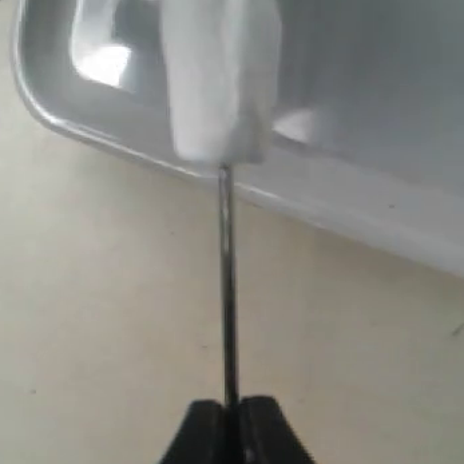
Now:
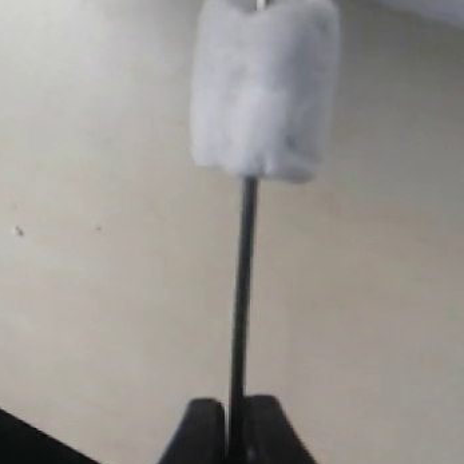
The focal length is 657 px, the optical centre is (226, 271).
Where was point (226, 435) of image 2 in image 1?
on the gripper
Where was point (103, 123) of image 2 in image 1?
[41, 298]
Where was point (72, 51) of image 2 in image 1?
[18, 239]
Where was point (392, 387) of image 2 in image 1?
out of view
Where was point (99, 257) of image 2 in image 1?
[32, 419]
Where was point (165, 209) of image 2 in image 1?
[90, 373]
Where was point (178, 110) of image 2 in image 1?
[102, 287]
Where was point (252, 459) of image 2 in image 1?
on the gripper
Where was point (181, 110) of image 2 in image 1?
[104, 287]
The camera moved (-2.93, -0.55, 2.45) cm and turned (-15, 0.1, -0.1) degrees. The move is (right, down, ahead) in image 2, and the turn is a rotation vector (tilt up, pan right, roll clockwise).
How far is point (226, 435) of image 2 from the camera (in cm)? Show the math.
In image 1: it moves with the camera, so can't triangulate
Depth ~ 10.2 cm
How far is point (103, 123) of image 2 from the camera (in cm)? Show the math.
In image 1: (41, 298)
Lens distortion: small
Without the rotation = (41, 298) rotated by (15, -0.1, 0.1) degrees = (35, 123)
Disparity in x = 35 - 103 = -68 px
Pixels from centre = 35 - 226 = -191 px
Depth = (focal length * move right - pixels from centre * move ahead) / disparity = (657 * (-2.93) - (-191) * 2.45) / (-68) = (-1925.01 - (-467.95)) / (-68) = -1457.06 / (-68) = 21.4 cm
